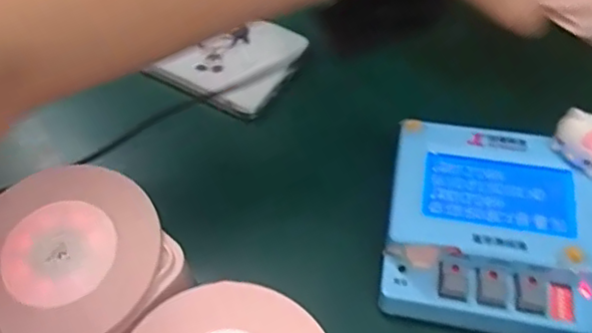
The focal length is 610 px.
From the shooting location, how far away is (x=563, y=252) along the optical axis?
29.6 cm

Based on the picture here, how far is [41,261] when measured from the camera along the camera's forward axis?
298mm

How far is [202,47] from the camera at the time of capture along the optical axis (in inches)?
16.55

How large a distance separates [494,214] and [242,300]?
0.133 m

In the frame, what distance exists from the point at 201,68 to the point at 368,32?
0.440 feet

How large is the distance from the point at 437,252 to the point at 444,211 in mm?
28

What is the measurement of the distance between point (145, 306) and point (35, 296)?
2.14 inches

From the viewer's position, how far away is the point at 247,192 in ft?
1.343

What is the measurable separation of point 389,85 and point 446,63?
0.043 metres

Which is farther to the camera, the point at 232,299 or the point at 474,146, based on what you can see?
the point at 474,146

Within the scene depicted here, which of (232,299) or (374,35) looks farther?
(374,35)

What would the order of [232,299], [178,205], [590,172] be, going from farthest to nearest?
[178,205] > [590,172] > [232,299]

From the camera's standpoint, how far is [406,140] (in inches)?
13.26

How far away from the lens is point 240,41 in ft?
1.398

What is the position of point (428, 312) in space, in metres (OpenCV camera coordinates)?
(0.065, 0.072, 0.312)

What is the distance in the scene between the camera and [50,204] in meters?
0.317

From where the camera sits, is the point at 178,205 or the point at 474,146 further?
the point at 178,205

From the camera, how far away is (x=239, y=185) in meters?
0.409

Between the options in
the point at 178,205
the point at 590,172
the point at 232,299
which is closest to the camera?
the point at 232,299

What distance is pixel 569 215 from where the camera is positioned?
313 millimetres

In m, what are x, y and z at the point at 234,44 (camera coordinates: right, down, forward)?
(-0.043, -0.086, 0.425)

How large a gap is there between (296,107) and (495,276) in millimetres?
174

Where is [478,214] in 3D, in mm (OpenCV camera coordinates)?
(91, 24, 316)
